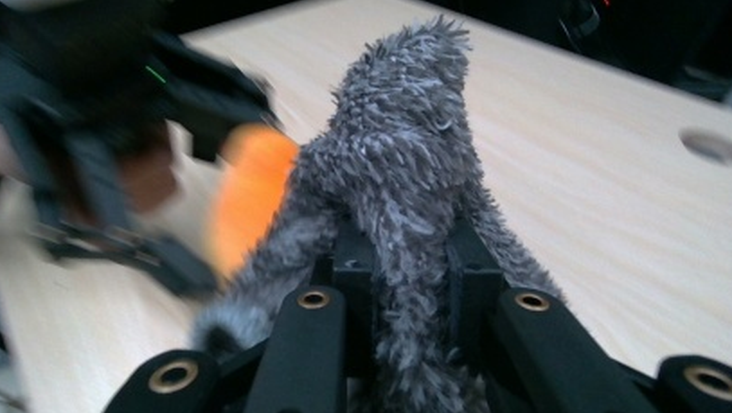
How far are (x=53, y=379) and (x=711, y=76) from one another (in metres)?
1.97

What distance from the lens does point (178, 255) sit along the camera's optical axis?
14.1 centimetres

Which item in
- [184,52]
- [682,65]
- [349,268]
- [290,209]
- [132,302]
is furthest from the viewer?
[682,65]

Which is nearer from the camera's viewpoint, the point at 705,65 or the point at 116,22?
the point at 116,22

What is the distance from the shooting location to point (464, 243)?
8.3 cm

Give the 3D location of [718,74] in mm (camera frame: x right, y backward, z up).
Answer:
(1285, -1438, 482)

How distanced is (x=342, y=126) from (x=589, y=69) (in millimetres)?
492

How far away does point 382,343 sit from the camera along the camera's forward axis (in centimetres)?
7.8

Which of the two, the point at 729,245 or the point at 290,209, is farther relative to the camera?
the point at 729,245

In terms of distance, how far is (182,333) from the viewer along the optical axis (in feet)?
0.74

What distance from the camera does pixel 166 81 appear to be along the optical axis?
0.556ft

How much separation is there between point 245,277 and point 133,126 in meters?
0.12

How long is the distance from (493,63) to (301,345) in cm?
49.2

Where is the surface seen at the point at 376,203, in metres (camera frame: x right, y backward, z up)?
(0.002, -0.085, 0.001)

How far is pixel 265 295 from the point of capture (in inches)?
3.51

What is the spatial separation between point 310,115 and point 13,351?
0.29m

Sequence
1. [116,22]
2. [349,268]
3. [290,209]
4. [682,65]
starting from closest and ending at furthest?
[349,268]
[290,209]
[116,22]
[682,65]

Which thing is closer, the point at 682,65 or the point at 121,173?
the point at 121,173

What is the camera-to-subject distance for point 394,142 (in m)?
0.08

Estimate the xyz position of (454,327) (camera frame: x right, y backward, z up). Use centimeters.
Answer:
(1.7, -7.7, -2.4)

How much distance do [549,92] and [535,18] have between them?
130.4cm

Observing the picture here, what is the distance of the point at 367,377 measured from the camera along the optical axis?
0.08m

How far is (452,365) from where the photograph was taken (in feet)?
0.26
